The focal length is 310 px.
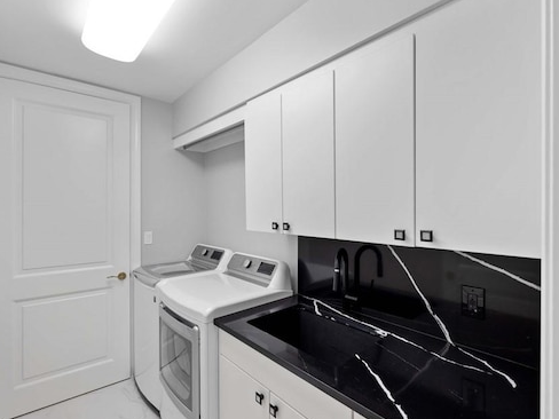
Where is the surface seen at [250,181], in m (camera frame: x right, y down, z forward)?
(-0.17, -0.16, 1.77)

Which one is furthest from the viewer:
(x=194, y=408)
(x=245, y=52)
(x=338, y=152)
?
(x=245, y=52)

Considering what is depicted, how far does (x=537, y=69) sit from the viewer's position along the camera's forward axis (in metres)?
0.78

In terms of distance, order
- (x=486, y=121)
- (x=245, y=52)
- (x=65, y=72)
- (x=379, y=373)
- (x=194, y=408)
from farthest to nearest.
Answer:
(x=65, y=72)
(x=245, y=52)
(x=194, y=408)
(x=379, y=373)
(x=486, y=121)

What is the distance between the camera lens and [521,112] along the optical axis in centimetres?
81

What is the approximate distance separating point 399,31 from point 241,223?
1711 mm

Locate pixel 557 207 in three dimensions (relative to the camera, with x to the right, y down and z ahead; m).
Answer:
(0.38, 0.00, 0.42)

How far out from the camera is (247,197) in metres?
1.80

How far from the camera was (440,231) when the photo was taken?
3.18 ft

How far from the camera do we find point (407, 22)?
1.06 metres

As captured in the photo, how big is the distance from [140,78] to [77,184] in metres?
0.91

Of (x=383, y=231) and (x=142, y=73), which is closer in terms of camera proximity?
(x=383, y=231)

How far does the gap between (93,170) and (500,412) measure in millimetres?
2654

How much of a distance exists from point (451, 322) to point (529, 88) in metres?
0.89

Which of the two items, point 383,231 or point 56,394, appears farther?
point 56,394

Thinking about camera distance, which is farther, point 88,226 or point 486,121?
point 88,226

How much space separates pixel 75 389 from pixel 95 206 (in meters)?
1.35

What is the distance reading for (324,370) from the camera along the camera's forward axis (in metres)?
1.03

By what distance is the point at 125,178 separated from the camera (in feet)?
8.13

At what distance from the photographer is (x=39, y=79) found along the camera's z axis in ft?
6.95

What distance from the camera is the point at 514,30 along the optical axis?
82 centimetres

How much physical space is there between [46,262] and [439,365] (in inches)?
96.7

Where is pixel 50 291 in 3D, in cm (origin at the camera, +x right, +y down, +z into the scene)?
(-161, 58, 217)
